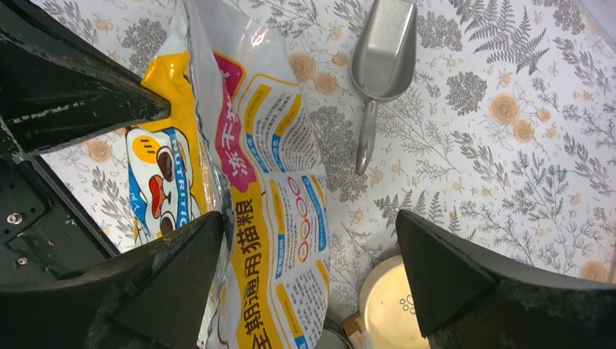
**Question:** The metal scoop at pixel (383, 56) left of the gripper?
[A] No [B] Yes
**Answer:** A

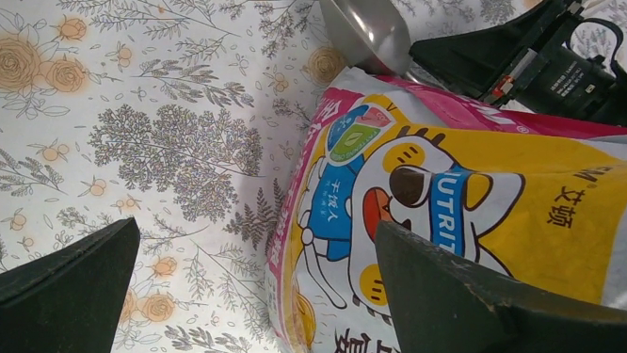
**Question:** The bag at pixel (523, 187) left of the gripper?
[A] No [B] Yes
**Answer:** A

